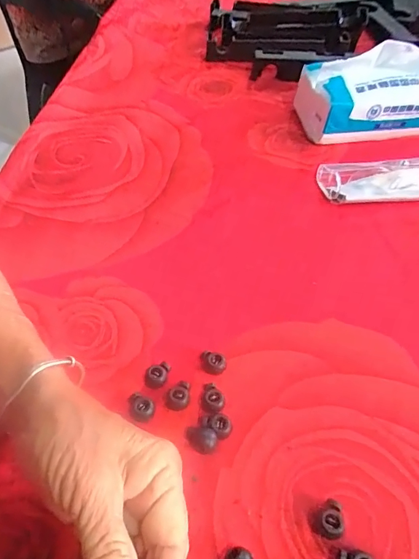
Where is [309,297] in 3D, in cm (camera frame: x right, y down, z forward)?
(7.9, 1.5, 32.4)

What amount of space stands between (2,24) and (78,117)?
146.4 cm

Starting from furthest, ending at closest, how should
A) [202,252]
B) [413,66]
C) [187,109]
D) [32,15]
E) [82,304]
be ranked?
[32,15], [187,109], [413,66], [202,252], [82,304]

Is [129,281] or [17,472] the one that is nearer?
[17,472]

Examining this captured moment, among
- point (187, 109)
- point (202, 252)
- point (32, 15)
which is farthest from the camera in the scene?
point (32, 15)

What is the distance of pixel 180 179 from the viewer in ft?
1.386

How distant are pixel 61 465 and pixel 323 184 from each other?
352 millimetres

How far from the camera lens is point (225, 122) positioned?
0.490 m

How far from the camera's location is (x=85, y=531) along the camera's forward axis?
0.160m

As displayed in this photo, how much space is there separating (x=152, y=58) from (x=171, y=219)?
0.341 m

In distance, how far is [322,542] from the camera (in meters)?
0.216

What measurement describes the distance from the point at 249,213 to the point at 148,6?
1.807 feet

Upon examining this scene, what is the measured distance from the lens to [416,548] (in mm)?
217

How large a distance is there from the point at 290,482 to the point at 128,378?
124mm

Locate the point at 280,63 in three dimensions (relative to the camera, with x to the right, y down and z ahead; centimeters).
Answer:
(9.1, -28.2, 55.4)

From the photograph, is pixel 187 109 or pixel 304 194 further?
pixel 187 109

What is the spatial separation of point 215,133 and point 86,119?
15.6cm

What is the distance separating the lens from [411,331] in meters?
0.305

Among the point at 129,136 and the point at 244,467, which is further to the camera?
the point at 129,136

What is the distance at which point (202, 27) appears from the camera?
0.662 meters

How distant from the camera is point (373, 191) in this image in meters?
0.399

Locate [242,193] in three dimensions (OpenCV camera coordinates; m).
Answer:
(0.032, -0.085, 0.410)

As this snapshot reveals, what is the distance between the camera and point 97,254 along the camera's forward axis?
350 millimetres
